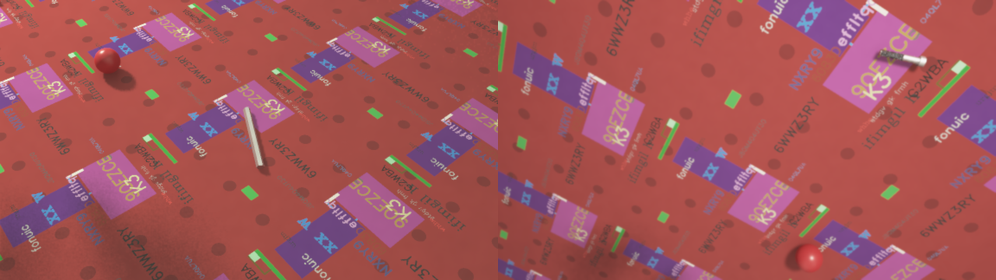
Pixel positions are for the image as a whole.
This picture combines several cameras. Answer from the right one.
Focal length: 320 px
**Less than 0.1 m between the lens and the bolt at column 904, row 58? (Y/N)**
N

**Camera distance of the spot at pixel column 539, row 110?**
316 mm

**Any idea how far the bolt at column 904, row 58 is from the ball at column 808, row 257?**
206 mm

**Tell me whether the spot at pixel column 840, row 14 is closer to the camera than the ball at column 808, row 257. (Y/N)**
Y

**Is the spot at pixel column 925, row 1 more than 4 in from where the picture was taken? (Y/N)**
Y

